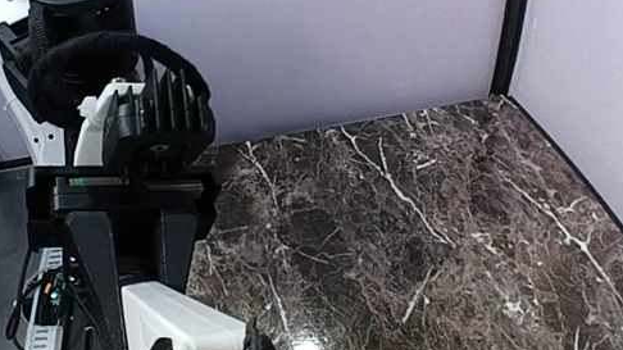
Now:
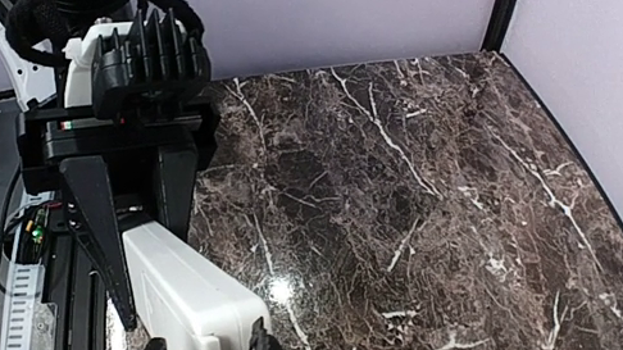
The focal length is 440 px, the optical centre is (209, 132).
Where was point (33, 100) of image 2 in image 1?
[50, 167]
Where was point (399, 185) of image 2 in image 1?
[411, 236]
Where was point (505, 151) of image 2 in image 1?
[517, 194]
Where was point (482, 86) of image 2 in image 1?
[491, 131]
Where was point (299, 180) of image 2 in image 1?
[311, 238]
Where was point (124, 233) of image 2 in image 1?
[124, 287]
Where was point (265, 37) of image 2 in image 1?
[275, 100]
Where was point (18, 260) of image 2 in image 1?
[37, 322]
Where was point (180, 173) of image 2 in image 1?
[180, 234]
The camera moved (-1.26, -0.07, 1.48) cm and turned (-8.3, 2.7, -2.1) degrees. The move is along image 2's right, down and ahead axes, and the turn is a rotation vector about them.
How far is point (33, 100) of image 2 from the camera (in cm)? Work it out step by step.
In image 1: (50, 167)
Lens distortion: too large to triangulate
Depth by eye ≈ 45.9 cm
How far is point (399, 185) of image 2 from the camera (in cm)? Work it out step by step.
In image 1: (411, 236)
Lens distortion: too large to triangulate
Depth by eye ≈ 53.1 cm
